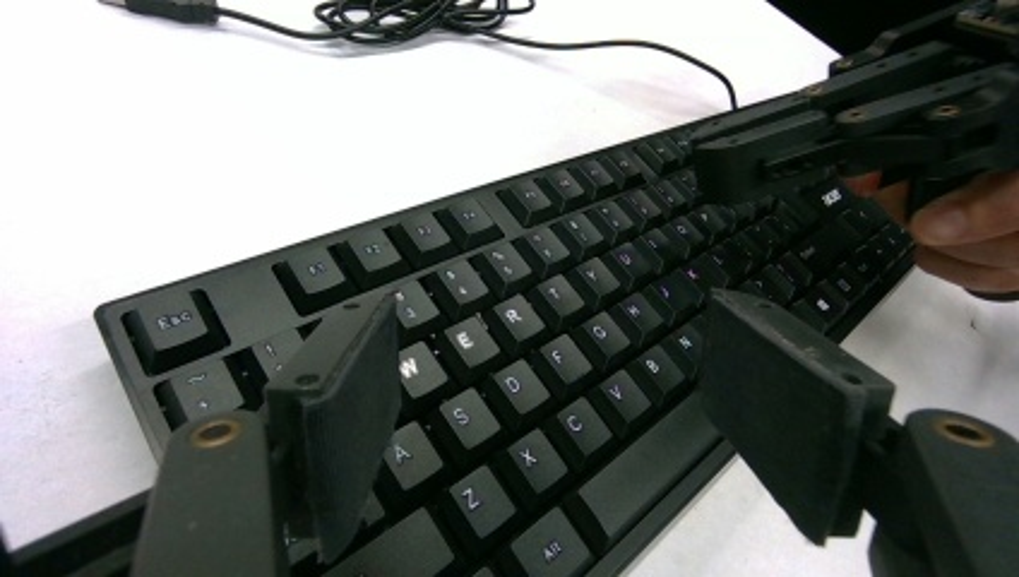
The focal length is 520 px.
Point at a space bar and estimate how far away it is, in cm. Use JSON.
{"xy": [614, 498], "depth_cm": 14.3}
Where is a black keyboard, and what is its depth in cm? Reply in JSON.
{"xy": [553, 270], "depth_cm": 18.5}
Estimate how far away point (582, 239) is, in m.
0.195
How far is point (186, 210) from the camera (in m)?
0.176
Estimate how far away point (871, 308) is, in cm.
24.0
